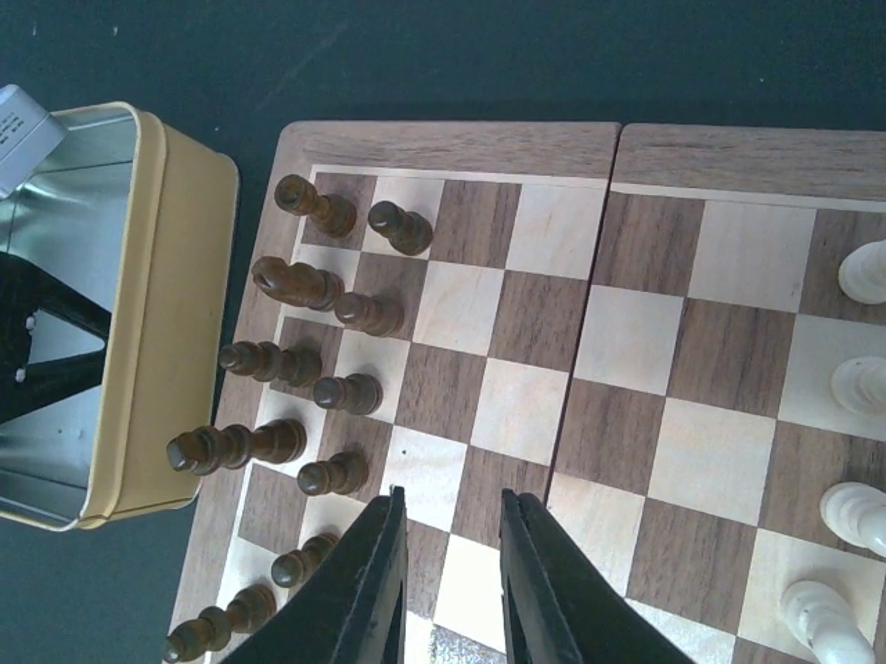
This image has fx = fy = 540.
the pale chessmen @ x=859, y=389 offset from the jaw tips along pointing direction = 2.0 in
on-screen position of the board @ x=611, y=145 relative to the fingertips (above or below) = above
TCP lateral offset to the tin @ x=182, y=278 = left by 4.7 in
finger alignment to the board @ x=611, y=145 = right by 2.0 in, then up by 2.0 in
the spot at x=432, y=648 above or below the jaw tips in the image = below
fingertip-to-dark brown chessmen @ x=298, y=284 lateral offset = left by 2.1 in
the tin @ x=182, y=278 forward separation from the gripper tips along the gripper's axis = 6.1 in
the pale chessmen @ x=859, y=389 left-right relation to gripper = right
